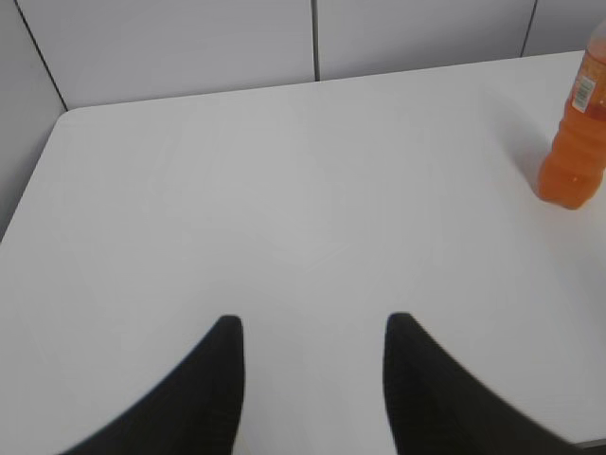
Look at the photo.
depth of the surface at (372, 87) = 72.2 centimetres
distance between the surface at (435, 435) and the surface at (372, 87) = 68.7 centimetres
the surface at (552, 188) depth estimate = 50.4 centimetres
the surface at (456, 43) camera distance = 75.6 centimetres
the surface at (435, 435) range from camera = 8.1 centimetres
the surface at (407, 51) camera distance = 75.3 centimetres
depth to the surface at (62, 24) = 65.3 centimetres
